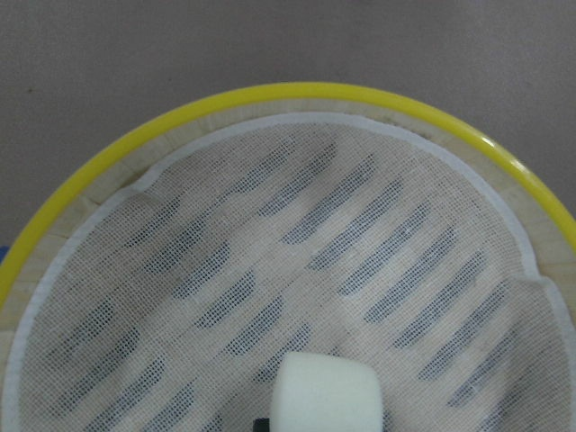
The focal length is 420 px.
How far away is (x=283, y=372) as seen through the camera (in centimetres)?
12.8

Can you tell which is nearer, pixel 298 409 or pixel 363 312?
pixel 298 409

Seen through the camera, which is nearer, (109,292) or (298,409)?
(298,409)

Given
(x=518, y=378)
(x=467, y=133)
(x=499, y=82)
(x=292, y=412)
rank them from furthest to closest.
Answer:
(x=499, y=82) > (x=518, y=378) > (x=467, y=133) > (x=292, y=412)

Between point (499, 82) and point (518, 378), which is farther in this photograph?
point (499, 82)

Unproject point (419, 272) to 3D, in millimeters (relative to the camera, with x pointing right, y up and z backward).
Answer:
(55, -23, -176)

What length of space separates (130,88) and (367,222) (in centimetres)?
13.5

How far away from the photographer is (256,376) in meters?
0.17

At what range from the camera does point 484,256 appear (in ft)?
0.58

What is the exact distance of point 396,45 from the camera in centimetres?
22.2

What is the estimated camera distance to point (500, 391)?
0.17m

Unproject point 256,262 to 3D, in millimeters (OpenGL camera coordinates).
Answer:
(-13, -18, -172)

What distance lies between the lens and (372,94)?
0.481 ft

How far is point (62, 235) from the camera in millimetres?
145

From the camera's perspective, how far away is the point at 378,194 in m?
0.18

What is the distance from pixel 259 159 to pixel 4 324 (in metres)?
0.11

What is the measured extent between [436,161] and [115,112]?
0.501 feet

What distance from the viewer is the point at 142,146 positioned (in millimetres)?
140

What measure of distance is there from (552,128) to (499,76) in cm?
3.9

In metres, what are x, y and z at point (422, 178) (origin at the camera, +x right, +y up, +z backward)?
(0.056, 0.016, -0.173)

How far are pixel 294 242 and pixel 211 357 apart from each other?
5.6 cm

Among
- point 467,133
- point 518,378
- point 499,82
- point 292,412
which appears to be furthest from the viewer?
point 499,82

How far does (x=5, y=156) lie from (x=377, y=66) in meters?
0.19
